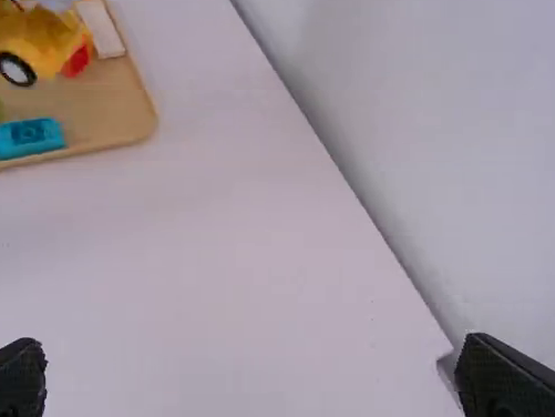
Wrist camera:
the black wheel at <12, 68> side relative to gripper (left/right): left
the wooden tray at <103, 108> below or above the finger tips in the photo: above
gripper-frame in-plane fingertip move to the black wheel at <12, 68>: left by 0.174 meters; up by 0.024 meters
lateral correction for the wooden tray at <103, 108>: left
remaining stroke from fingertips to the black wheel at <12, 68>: 0.249 meters
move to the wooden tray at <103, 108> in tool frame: left by 0.166 meters; down by 0.043 meters; forward by 0.403 meters
